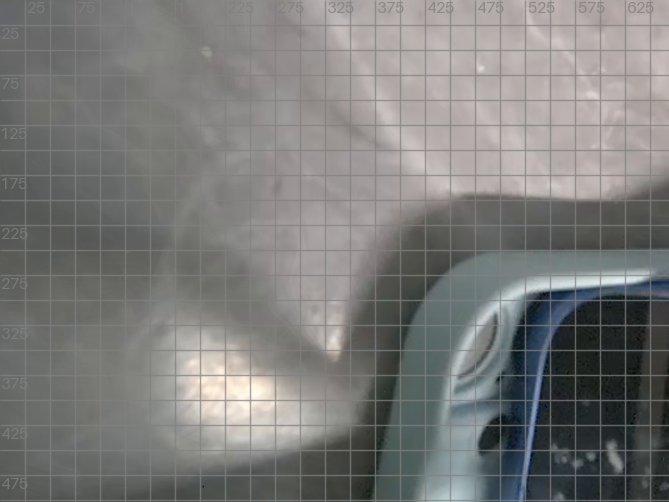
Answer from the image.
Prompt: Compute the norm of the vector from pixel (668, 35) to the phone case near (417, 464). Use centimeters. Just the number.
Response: 8.1

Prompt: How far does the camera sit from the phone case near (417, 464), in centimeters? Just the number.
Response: 9.4

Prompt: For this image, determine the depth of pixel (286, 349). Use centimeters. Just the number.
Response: 8.8

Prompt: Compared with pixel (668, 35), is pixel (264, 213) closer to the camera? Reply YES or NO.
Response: YES.

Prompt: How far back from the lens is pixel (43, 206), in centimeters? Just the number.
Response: 6.9

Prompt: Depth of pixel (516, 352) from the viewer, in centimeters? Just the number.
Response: 10.3

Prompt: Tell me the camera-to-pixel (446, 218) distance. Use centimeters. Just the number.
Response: 9.4

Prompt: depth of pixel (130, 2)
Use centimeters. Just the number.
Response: 6.7

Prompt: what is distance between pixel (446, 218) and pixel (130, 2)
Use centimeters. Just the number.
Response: 4.8

